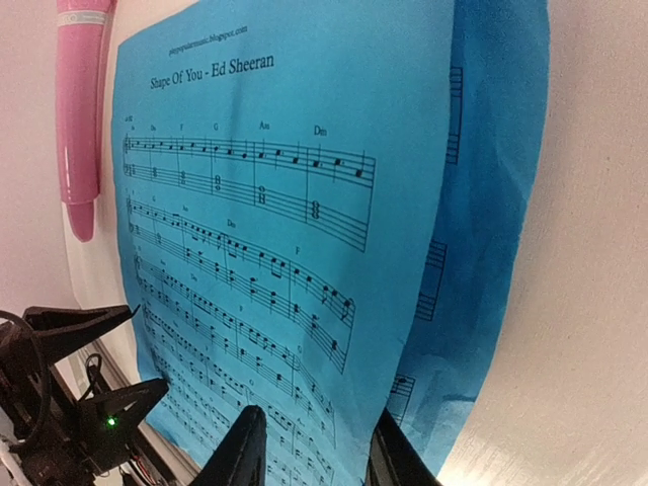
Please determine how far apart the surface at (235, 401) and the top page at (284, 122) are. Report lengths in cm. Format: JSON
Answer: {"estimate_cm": 14}
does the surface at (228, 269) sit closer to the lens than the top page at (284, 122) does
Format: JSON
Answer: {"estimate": false}
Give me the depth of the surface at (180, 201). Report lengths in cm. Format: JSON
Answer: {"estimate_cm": 15}
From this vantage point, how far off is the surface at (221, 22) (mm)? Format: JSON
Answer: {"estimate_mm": 109}
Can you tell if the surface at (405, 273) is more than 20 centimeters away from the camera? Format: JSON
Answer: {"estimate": false}
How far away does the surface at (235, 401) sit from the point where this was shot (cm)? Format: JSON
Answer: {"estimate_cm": 16}
